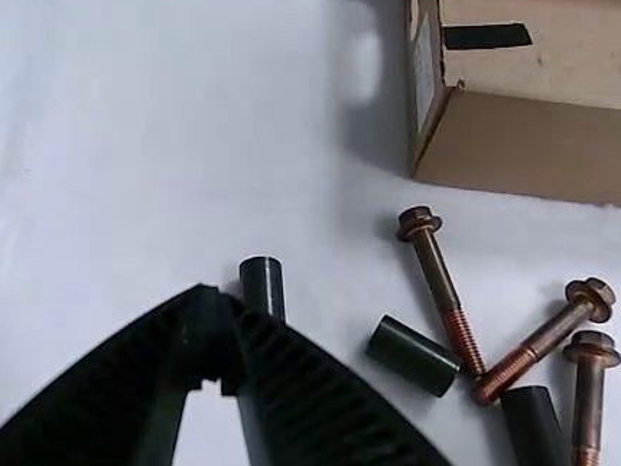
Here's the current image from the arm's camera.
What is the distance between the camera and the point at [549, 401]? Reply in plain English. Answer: The point at [549, 401] lies at roughly 25.5 centimetres from the camera.
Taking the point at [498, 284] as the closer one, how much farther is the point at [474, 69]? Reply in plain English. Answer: The depth of the point at [474, 69] minus the depth of the point at [498, 284] comes out to 7.5 centimetres.
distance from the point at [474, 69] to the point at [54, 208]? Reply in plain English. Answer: The estimated distance from the point at [54, 208] to the point at [474, 69] is 23.8 centimetres.
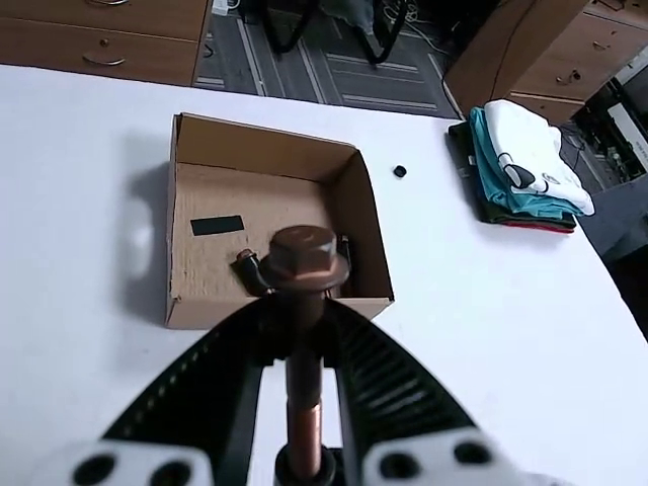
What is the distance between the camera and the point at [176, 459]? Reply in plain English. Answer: The point at [176, 459] lies at roughly 7.4 centimetres from the camera.
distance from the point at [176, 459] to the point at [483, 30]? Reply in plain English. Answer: The estimated distance from the point at [483, 30] to the point at [176, 459] is 299.2 centimetres.
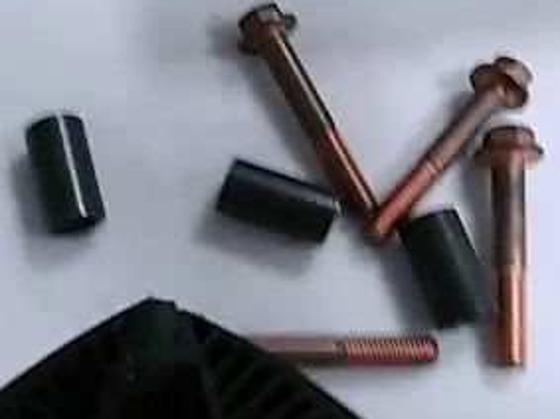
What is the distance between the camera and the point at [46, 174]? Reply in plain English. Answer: The point at [46, 174] lies at roughly 25.5 centimetres from the camera.
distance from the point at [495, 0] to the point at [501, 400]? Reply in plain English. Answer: The estimated distance from the point at [501, 400] to the point at [495, 0] is 13.7 centimetres.
